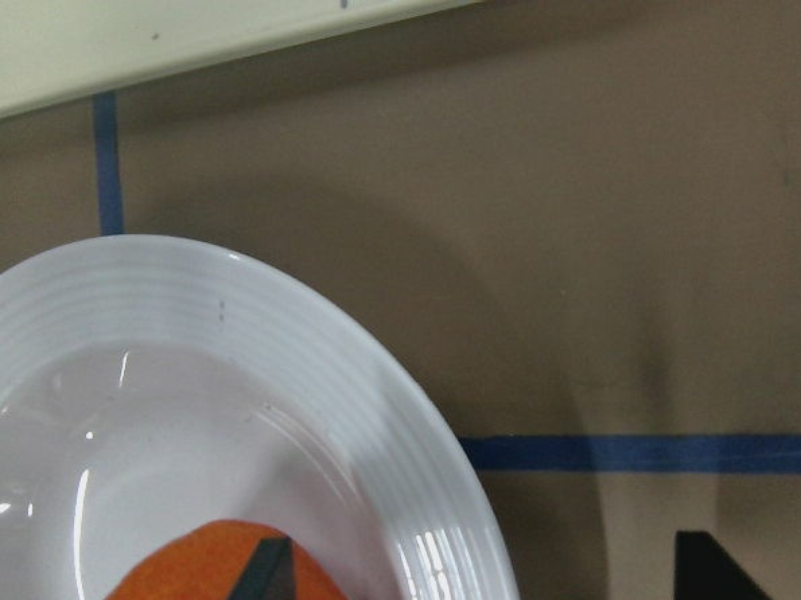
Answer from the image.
How much lateral travel brings the tool tip in line with the orange located at (186, 579)? Tell me briefly.
From here, 7.4 centimetres to the left.
How far from the camera would you say the plate located at (186, 389) is? Tell me briefly.
Approximately 18.3 centimetres.
Camera view: the plate located at (186, 389) left or right of the gripper? Tell me briefly.
Easy: left.
How far up or down in the gripper frame must the TCP shift to be aligned with the plate located at (186, 389)? Answer in a sentence.
That's 3.5 centimetres up, gripper frame.
